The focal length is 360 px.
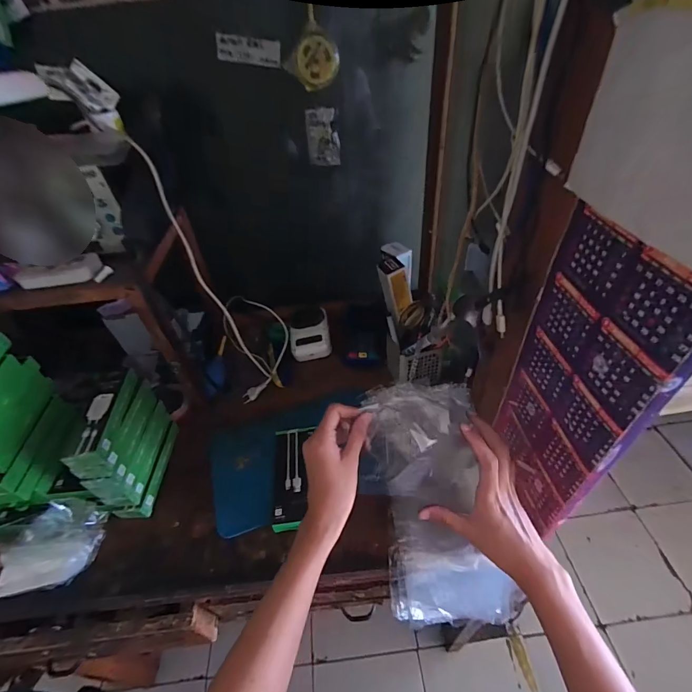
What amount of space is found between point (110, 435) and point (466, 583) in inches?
20.43

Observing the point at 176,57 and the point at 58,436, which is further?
the point at 176,57

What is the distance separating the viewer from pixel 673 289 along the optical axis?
0.739 ft

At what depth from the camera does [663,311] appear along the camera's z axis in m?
0.23

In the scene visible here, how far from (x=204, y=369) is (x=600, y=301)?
2.123 ft

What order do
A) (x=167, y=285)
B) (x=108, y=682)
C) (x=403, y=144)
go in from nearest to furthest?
(x=403, y=144) → (x=167, y=285) → (x=108, y=682)

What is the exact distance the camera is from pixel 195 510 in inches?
22.05

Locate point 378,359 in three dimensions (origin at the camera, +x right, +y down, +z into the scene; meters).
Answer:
(0.065, 0.027, 0.720)

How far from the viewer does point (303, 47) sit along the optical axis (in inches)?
20.54

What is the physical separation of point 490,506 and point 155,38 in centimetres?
91.0

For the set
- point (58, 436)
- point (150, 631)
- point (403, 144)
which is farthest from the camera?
point (403, 144)

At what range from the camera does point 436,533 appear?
0.50m

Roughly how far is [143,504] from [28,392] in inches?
9.19

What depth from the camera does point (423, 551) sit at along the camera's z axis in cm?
49.1

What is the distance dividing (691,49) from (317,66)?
0.48 meters

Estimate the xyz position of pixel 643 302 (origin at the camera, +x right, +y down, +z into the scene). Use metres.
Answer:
(0.202, -0.030, 0.248)

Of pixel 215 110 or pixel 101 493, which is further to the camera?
pixel 215 110

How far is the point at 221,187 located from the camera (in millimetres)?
867

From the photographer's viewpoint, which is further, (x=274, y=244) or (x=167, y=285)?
(x=274, y=244)

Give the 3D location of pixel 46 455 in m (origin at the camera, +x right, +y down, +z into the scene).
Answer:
(-0.450, 0.164, 0.548)

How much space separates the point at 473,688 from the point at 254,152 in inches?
57.03

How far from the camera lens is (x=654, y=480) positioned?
128.3 cm

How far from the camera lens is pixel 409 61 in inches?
22.32
